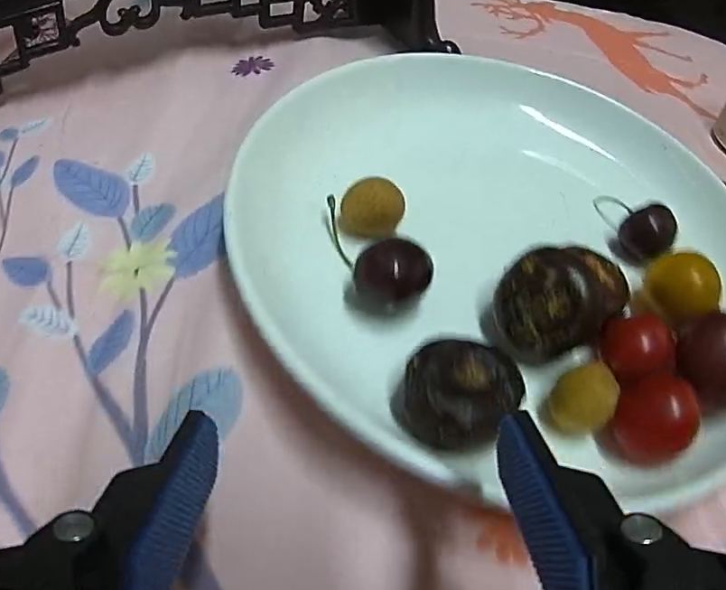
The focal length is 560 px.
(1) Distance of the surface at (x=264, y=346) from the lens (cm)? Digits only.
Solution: 19.7
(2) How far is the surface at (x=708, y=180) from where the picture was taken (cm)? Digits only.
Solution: 26.0
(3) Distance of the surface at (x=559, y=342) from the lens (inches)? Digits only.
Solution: 7.3
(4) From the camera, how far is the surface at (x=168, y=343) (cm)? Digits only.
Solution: 19.5
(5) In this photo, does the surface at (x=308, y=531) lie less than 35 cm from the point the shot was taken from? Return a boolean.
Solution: True
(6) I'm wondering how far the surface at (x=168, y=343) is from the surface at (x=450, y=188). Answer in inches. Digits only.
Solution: 5.9
